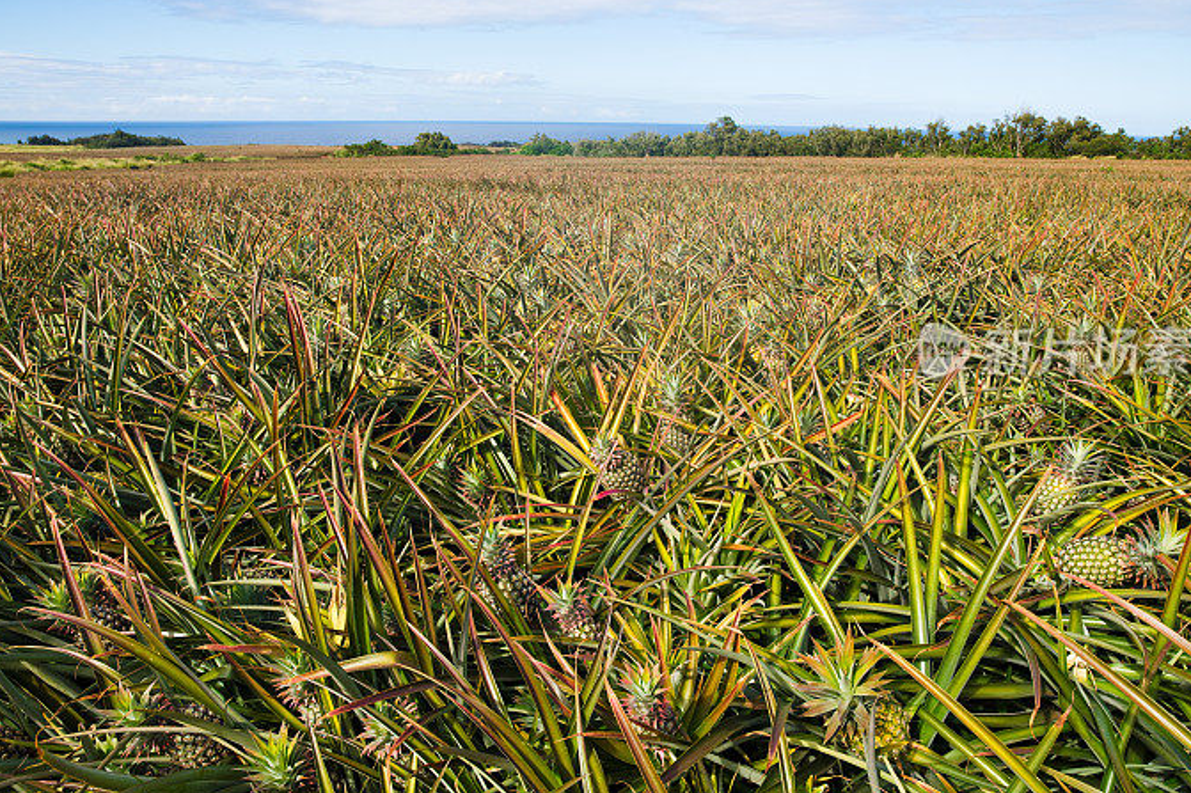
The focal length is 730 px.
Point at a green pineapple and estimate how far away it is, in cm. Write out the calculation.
Location: (852, 698)
Edge pixels: (815, 650), (895, 753)
Span in the image = √((895 − 815)² + (753 − 650)²) = 130 px
Physical span ≈ 18.9 cm
Depth = focal length × physical span / span in the image = 730 × 18.9 / 130 = 106.1 cm
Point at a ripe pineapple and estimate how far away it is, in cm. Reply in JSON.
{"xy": [1126, 556], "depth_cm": 133.2}
